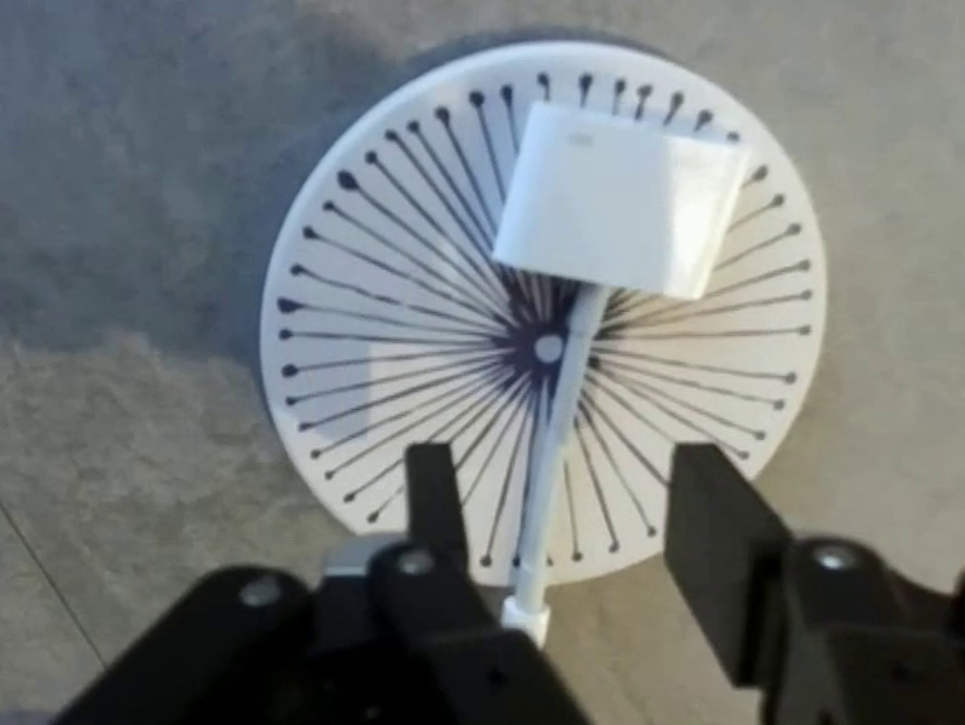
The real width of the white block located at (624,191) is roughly 0.026 m.
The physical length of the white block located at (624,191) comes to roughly 0.037 m.
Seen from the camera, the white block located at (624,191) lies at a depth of 0.171 m.
